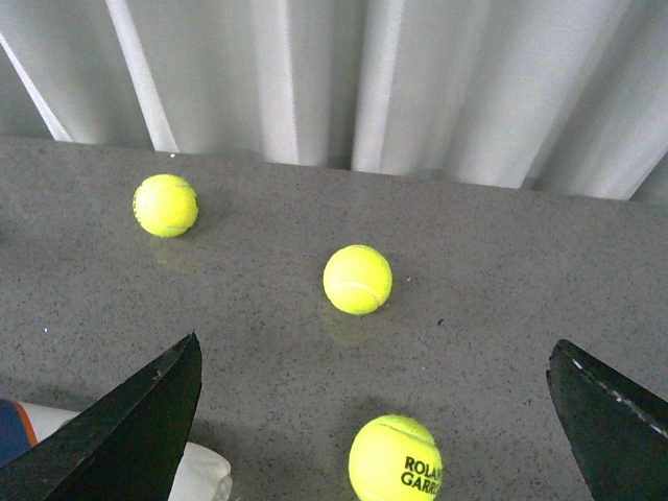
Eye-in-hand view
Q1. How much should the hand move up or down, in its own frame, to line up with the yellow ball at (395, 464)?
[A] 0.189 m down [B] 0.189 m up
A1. A

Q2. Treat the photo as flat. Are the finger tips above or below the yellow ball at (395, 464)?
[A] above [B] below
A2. A

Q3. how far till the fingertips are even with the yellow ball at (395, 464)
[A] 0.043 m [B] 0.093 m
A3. B

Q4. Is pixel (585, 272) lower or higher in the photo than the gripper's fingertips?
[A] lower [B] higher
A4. B

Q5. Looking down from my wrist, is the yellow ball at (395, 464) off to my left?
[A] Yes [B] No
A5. B

